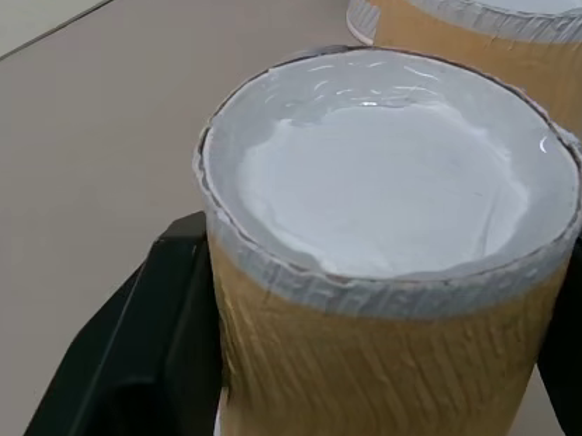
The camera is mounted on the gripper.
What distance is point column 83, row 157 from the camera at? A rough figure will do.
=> 20 centimeters
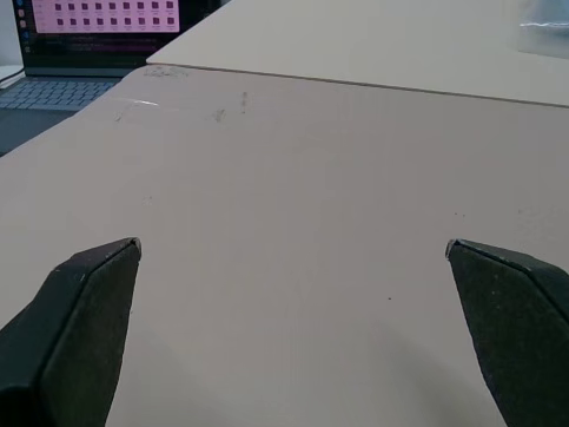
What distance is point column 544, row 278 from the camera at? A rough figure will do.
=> 8 centimeters
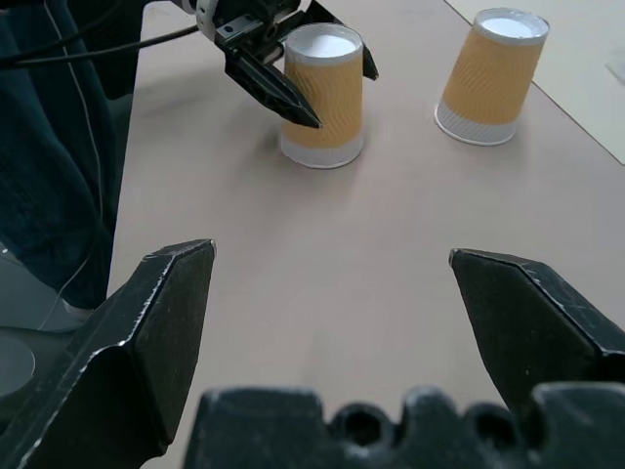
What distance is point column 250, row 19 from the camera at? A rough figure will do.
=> 26 centimeters
